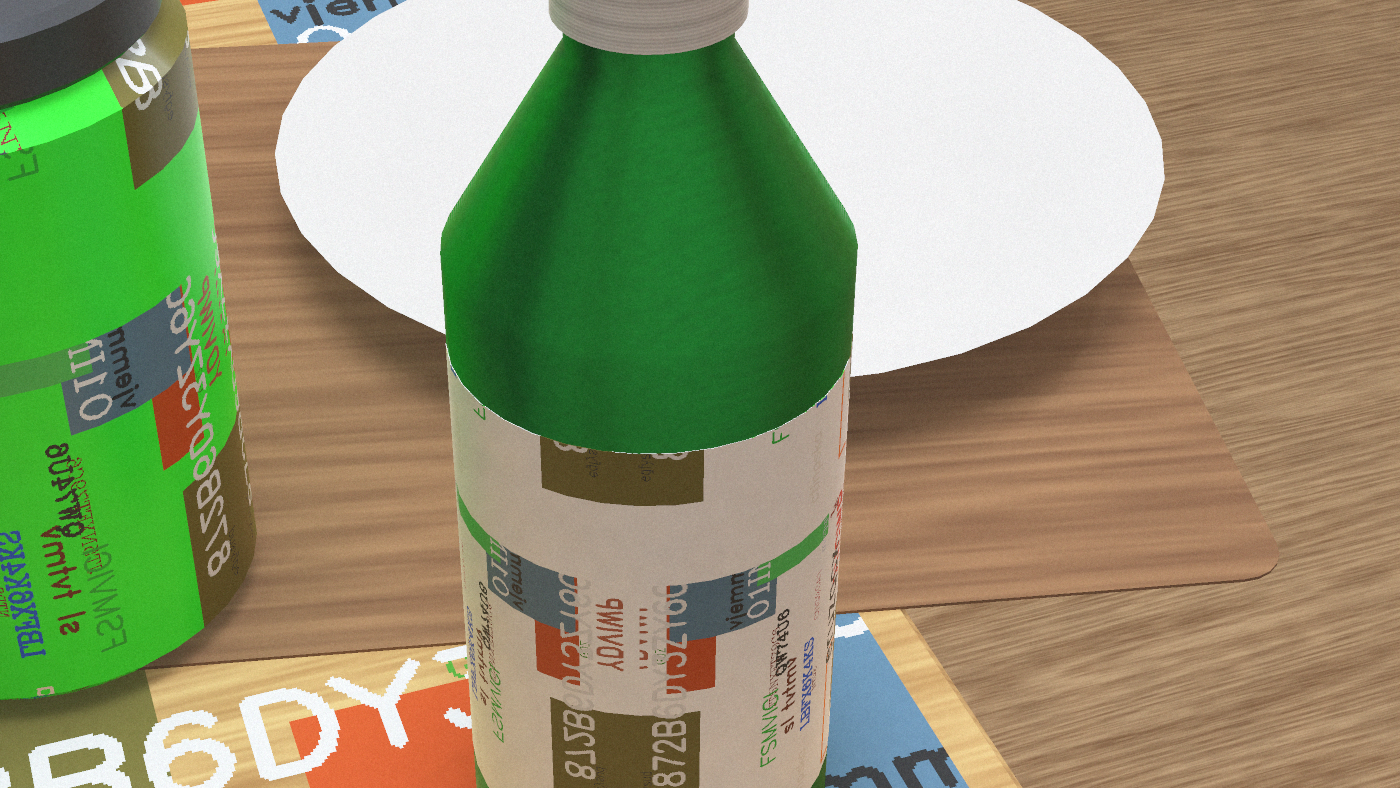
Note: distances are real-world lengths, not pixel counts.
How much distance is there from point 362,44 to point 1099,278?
0.728 ft

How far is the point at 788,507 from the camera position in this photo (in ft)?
1.197

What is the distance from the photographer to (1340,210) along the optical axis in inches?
74.40

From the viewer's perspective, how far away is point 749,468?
1.161ft

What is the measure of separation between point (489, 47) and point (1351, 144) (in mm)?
1476

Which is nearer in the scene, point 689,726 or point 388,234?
point 689,726

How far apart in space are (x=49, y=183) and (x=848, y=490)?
19.8cm

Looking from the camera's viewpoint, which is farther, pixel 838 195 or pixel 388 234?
pixel 838 195

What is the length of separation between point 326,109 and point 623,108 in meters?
0.287

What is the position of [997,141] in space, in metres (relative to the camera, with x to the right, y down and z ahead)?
(0.081, -0.069, 0.619)

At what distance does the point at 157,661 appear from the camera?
1.513 feet

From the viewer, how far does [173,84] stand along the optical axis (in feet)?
1.325

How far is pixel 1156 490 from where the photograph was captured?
51.0cm

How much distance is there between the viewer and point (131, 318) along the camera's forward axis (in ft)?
1.347

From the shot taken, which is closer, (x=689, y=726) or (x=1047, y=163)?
(x=689, y=726)

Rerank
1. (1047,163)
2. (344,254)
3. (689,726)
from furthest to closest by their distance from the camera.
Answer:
1. (1047,163)
2. (344,254)
3. (689,726)

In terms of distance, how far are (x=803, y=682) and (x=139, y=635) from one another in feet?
0.456

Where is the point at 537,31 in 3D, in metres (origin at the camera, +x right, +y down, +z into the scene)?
(-0.047, -0.105, 0.658)

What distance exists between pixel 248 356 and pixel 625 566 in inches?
8.44

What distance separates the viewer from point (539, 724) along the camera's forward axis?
0.389 metres

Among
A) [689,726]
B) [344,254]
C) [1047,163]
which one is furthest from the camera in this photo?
[1047,163]

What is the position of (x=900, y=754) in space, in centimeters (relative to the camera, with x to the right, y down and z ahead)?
(3.9, 7.1, 44.3)

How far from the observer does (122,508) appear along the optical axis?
0.429m
